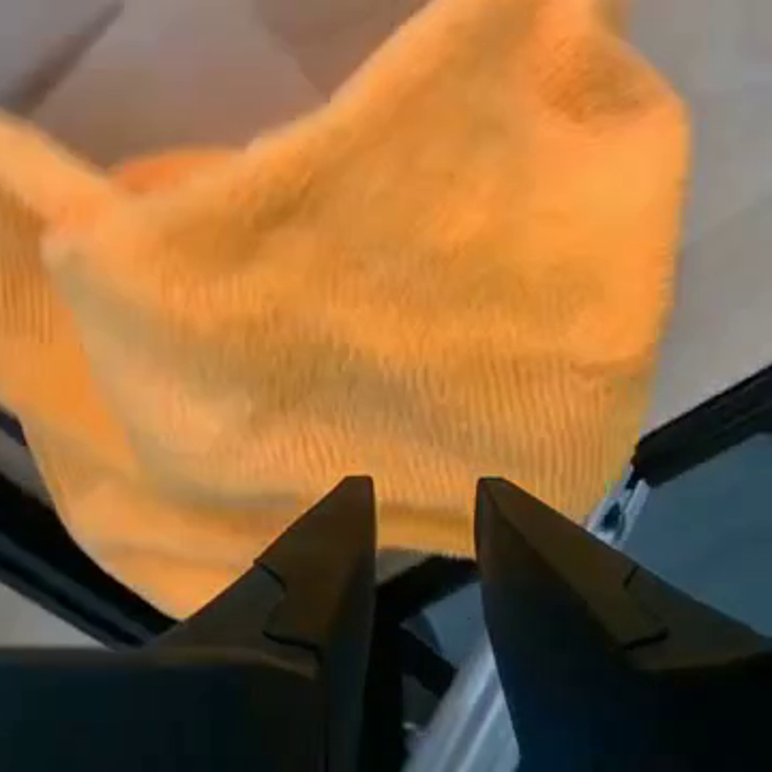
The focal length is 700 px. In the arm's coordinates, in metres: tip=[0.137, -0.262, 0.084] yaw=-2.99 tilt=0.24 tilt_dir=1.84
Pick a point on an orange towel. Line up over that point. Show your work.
Orange towel: at (357, 297)
Going straight down, the gripper lands at: (418, 410)
Error right in the image ≈ -0.012 m
Error up in the image ≈ 0.023 m
Image right, in the arm's axes = (cos(yaw), sin(yaw)) = (cos(-2.99), sin(-2.99)) = (-0.989, -0.151)
Image up, in the arm's axes = (-sin(yaw), cos(yaw)) = (0.151, -0.989)
Move = error right × image right + error up × image up = -0.012 × (-0.989, -0.151) + 0.023 × (0.151, -0.989) = (0.015, -0.021) m
New position = tip + move = (0.137, -0.262) + (0.015, -0.021) = (0.152, -0.283) m
Distance to move = √(0.015² + (-0.021)²) = 0.026 m
Lined up to begin with (within 0.02 m)? 0.026 ≥ 0.02, so no
